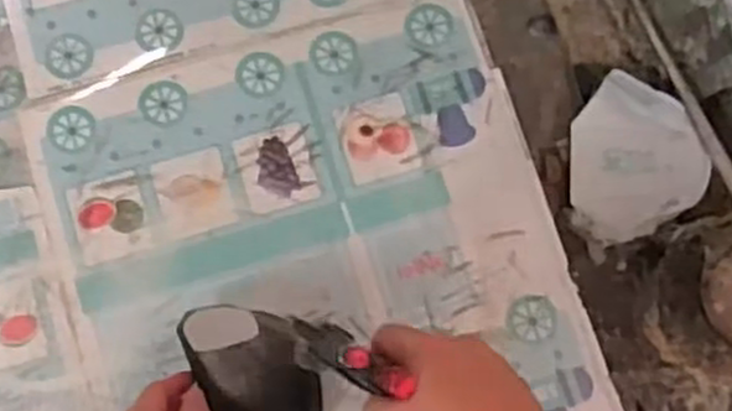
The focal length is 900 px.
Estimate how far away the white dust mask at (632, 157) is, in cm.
72.7
